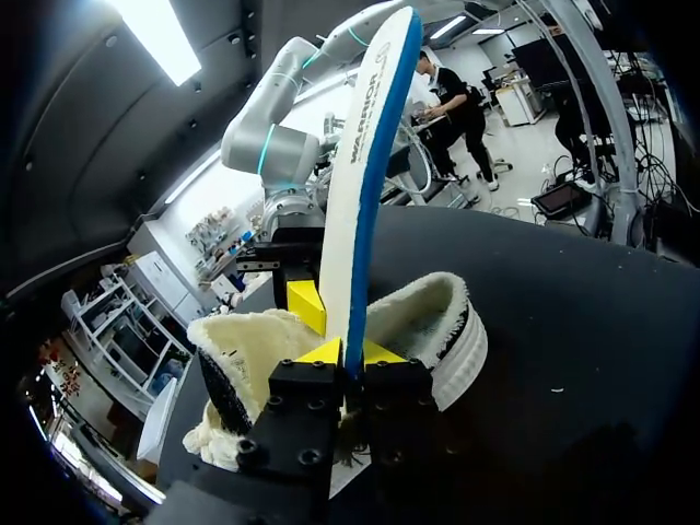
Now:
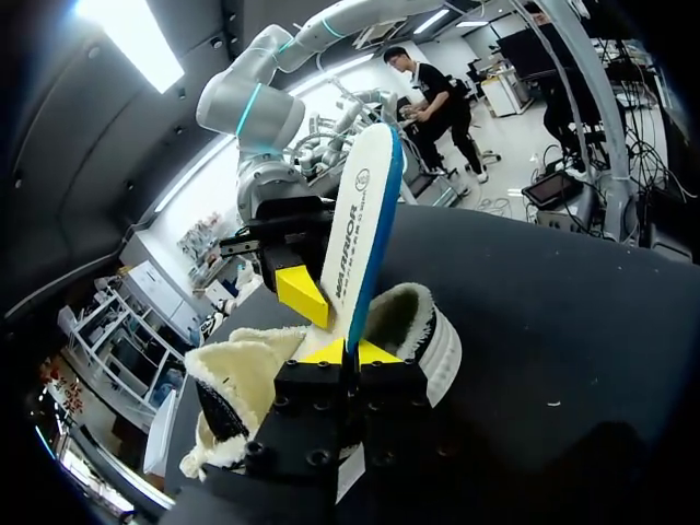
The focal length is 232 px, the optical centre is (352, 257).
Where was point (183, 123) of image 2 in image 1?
[197, 116]
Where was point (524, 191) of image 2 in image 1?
[533, 201]
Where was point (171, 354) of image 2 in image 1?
[172, 345]
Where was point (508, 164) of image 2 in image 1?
[519, 173]
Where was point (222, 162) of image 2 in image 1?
hidden
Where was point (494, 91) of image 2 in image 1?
[509, 100]
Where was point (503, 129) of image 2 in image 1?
[516, 138]
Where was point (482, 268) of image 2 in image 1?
[488, 266]
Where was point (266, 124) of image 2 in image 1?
moved
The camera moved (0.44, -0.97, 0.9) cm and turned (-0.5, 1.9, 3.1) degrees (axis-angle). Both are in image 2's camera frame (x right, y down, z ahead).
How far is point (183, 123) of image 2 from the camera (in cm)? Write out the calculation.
In image 1: (197, 116)
Lens distortion: too large to triangulate
Depth by eye ≈ 284.9 cm
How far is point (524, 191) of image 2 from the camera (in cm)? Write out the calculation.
In image 1: (533, 201)
Lens distortion: too large to triangulate
Depth by eye ≈ 76.3 cm
